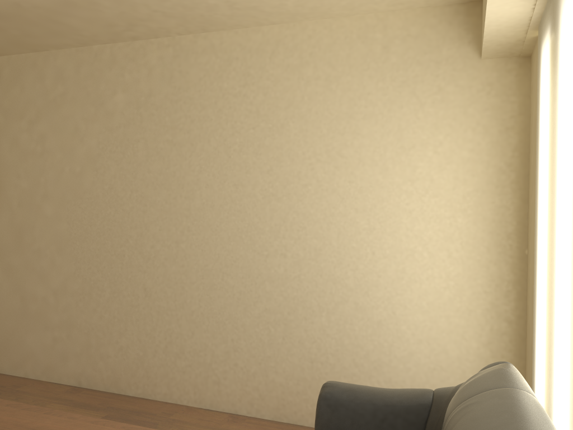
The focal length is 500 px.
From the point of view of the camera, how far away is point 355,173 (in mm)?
3571

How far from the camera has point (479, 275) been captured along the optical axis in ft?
10.7

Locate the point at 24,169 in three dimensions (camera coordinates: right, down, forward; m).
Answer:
(-2.44, -0.43, 4.63)

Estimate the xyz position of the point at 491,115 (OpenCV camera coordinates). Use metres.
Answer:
(1.35, -0.66, 3.28)

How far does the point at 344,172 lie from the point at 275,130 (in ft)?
2.10

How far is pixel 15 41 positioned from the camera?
4389 mm

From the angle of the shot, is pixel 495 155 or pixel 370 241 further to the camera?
pixel 370 241

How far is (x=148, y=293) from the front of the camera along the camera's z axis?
4106 millimetres

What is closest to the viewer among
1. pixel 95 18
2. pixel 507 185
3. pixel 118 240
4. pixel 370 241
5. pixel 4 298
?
pixel 507 185

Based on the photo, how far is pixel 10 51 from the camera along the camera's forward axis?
466 centimetres

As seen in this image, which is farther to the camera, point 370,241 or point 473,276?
point 370,241

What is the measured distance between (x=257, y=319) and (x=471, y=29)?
2.56m

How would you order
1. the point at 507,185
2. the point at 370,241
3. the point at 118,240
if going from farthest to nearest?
the point at 118,240
the point at 370,241
the point at 507,185

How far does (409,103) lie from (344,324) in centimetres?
162

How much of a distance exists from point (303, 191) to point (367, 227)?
548 millimetres

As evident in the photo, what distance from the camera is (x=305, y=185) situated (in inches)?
145

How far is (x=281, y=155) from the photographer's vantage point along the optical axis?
148 inches

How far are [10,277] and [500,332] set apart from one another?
13.8 feet

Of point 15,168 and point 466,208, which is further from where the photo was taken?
point 15,168

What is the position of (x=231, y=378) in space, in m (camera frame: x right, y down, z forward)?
(-0.42, 1.25, 3.81)

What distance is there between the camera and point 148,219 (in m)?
4.14

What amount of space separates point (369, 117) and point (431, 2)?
2.85 feet

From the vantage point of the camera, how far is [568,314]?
1.82 meters
